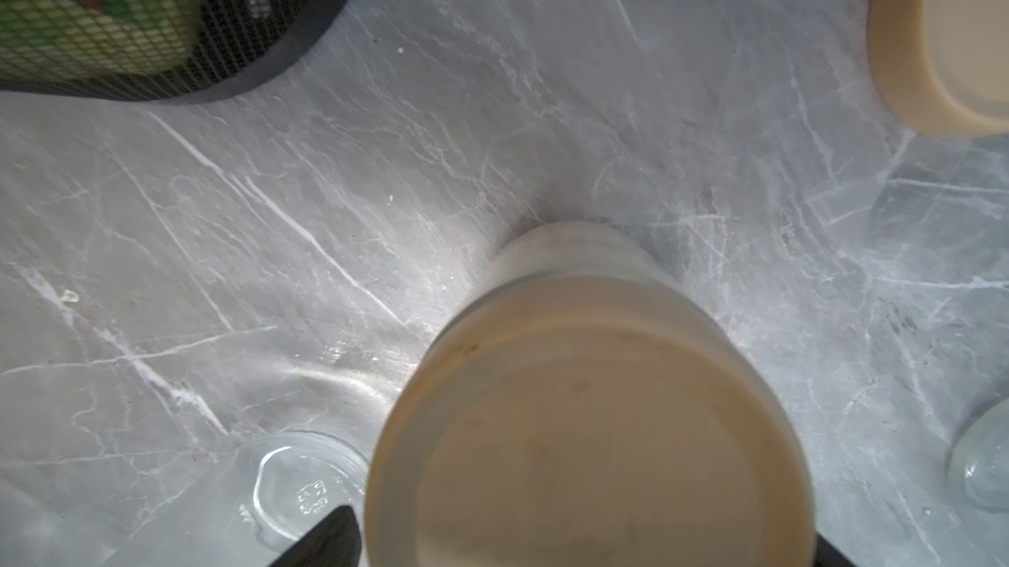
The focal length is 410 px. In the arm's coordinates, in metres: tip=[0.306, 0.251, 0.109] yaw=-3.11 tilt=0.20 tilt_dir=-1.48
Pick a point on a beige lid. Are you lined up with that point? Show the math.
Beige lid: pixel (1002, 26)
Going straight down, the gripper lands at: (563, 528)
Gap right in the image: about 0.147 m
Gap up in the image: about 0.120 m
Image right, in the arm's axes = (cos(yaw), sin(yaw)) = (cos(-3.11), sin(-3.11)) = (-1.000, -0.032)
Image up, in the arm's axes = (-sin(yaw), cos(yaw)) = (0.032, -1.000)
Move = gap right * image right + gap up * image up = 0.147 * (-1.000, -0.032) + 0.120 * (0.032, -1.000) = (-0.143, -0.125) m
New position = tip + move = (0.306, 0.251) + (-0.143, -0.125) = (0.163, 0.126) m
Distance to move = sqrt((-0.143)^2 + (-0.125)^2) = 0.190 m
Lined up (within 0.02 m)? 0.190 >= 0.02, so no
